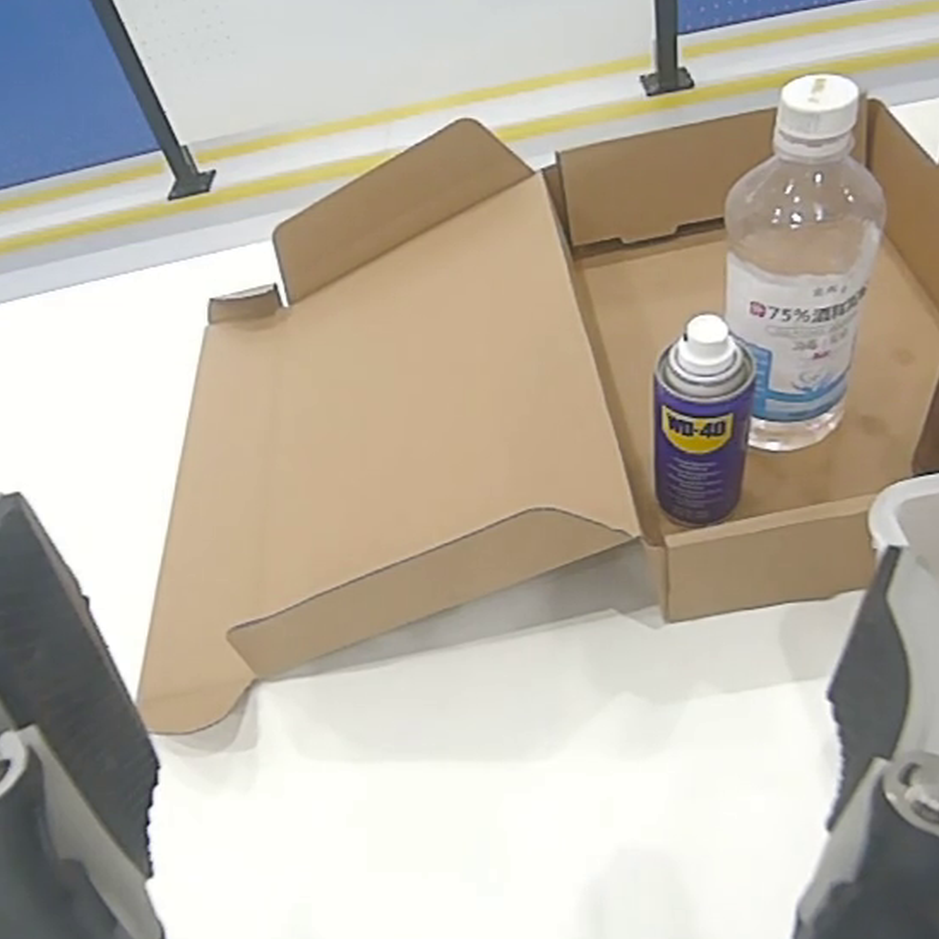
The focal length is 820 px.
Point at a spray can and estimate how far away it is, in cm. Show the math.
Position in the image: (701, 386)
Endpoints: (655, 418), (749, 418)
Apparent size = 749 - 655 = 94 px
Physical size ≈ 4.1 cm
Depth = focal length × physical size / apparent size = 820 × 4.1 / 94 = 35.8 cm
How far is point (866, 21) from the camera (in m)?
2.284
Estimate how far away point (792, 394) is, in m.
0.403
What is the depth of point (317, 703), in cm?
40.6
